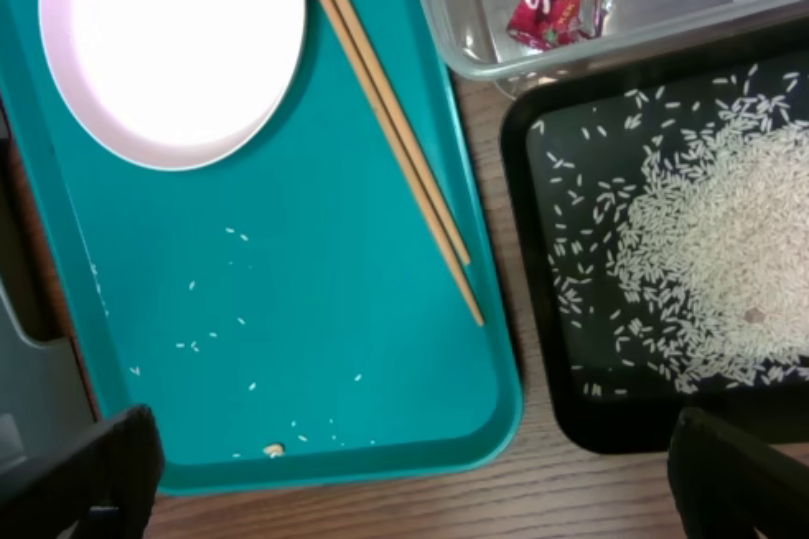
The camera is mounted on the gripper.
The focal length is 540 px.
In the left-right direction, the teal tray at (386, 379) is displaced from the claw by 0.017 meters to the left.
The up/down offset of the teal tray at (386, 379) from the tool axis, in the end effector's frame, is 0.147 meters down.
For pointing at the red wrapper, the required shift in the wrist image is up.
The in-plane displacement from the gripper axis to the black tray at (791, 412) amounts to 0.191 meters to the right and 0.120 meters down.
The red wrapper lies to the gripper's right.
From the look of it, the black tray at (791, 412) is 0.268 meters from the camera.
